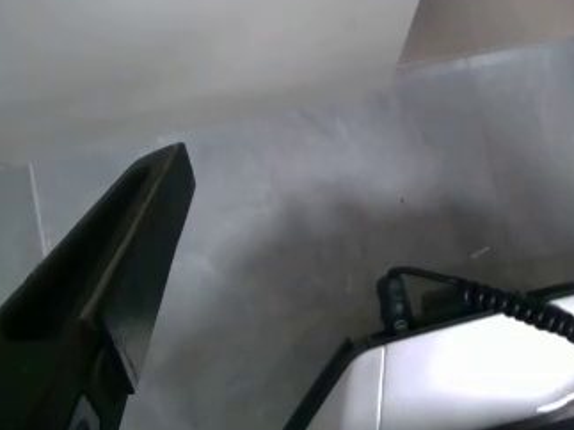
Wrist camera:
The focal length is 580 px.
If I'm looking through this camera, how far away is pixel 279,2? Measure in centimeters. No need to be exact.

34 cm or so.

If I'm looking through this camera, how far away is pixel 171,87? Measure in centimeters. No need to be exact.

47 cm or so.

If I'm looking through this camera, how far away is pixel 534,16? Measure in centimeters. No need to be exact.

57 cm or so.

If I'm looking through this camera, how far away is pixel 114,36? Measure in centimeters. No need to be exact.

35 cm or so.

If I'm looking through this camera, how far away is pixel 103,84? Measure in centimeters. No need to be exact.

43 cm or so.

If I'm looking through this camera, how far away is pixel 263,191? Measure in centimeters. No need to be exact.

71 cm or so.

